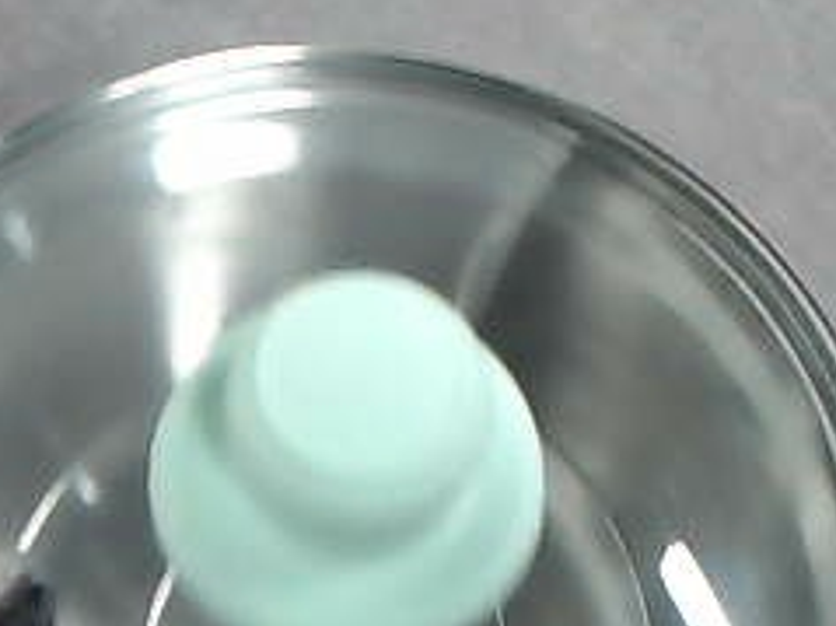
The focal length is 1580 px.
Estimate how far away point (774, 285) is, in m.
0.246
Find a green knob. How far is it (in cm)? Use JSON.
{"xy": [348, 466], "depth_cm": 18.1}
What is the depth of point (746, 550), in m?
0.232
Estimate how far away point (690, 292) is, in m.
0.247
